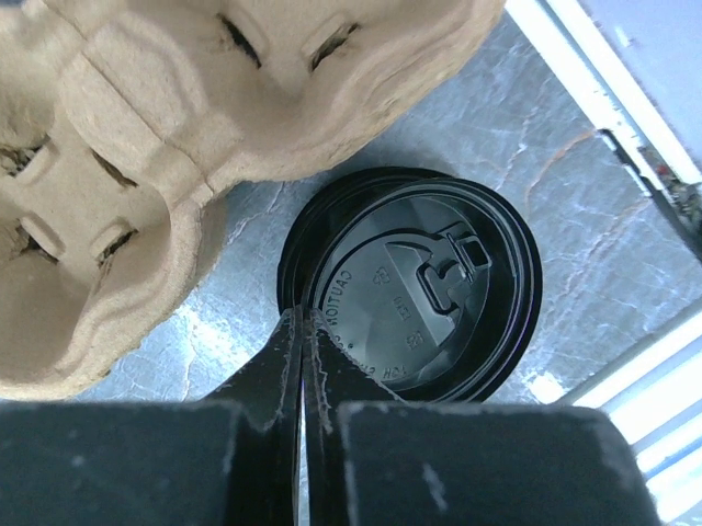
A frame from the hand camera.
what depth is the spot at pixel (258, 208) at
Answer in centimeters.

21.0 cm

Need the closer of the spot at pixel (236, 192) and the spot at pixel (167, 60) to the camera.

the spot at pixel (167, 60)

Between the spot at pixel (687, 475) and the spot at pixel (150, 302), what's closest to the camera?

the spot at pixel (150, 302)

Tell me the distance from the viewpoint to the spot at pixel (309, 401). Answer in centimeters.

7.8 cm

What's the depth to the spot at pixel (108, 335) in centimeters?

14.0 cm

